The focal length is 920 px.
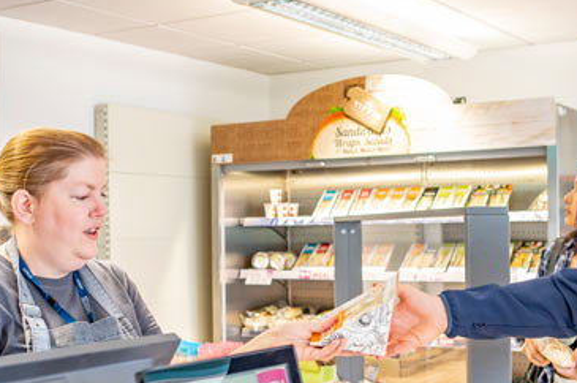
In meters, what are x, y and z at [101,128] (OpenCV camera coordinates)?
(-1.12, -0.37, 5.62)

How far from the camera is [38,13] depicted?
5.10m

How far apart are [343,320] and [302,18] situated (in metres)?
2.98

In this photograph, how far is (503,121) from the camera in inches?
203

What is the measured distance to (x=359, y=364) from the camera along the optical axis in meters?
2.58

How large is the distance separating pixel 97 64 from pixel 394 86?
1.83 metres

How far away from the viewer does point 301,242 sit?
21.8 feet

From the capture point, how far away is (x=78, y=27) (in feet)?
17.9

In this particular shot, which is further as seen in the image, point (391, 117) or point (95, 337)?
point (391, 117)

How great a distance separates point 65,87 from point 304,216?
71.2 inches

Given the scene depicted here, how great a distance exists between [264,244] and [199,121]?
982 mm

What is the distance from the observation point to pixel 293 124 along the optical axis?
6028 millimetres

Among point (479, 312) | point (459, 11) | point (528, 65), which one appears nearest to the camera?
point (479, 312)

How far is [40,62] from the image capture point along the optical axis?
213 inches

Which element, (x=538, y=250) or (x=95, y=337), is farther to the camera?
(x=538, y=250)

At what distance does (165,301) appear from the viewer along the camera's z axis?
6.00m

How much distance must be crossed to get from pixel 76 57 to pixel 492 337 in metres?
4.07

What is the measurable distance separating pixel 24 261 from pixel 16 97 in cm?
317

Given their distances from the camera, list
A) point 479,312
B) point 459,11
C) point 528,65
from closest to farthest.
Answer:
1. point 479,312
2. point 459,11
3. point 528,65

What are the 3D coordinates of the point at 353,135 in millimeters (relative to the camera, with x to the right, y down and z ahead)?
(410, -348, 5786)

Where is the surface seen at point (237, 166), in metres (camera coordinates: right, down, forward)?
(-0.33, -0.16, 6.15)

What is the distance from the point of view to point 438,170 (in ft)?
19.2
